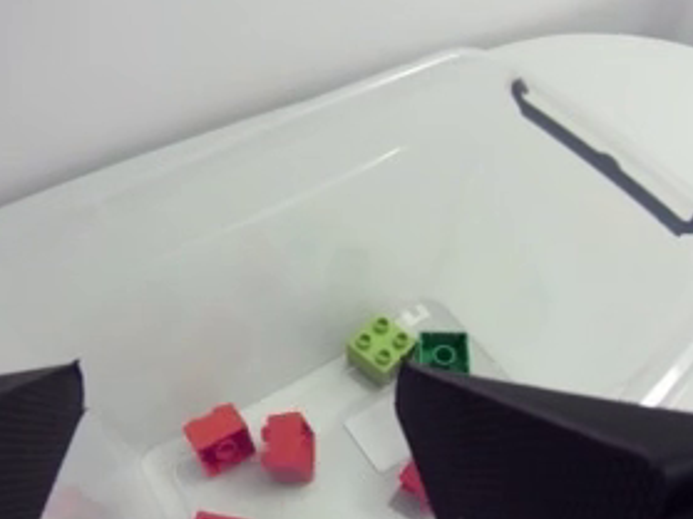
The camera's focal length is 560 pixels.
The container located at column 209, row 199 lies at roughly 23 cm from the camera.
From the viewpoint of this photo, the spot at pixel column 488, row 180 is 31 cm away.
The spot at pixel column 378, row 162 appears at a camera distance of 28 cm.
